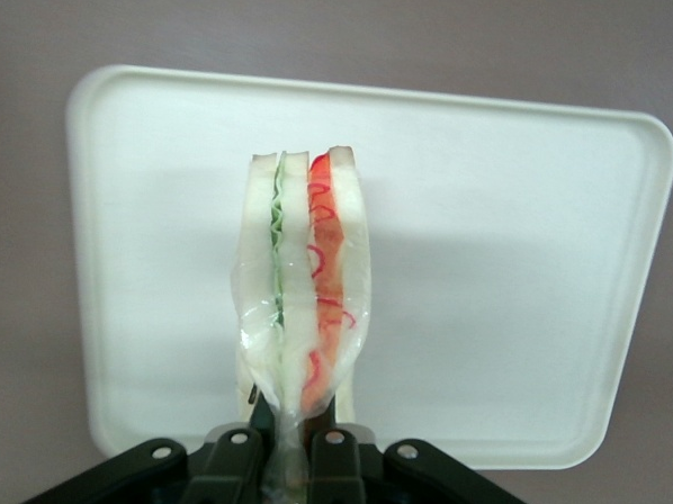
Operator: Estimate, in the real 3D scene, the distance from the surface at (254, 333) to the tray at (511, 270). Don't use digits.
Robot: Twenty-two centimetres.
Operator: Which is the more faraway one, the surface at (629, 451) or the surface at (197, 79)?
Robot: The surface at (629, 451).
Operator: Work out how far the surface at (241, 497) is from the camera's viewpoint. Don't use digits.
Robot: Nine centimetres.
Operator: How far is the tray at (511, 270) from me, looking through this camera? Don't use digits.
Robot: Thirty centimetres.
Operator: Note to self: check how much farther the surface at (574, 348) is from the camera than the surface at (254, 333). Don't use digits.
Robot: Nineteen centimetres.
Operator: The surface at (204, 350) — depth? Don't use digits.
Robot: Thirty centimetres.
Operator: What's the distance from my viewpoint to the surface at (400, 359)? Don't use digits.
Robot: Thirty-one centimetres.
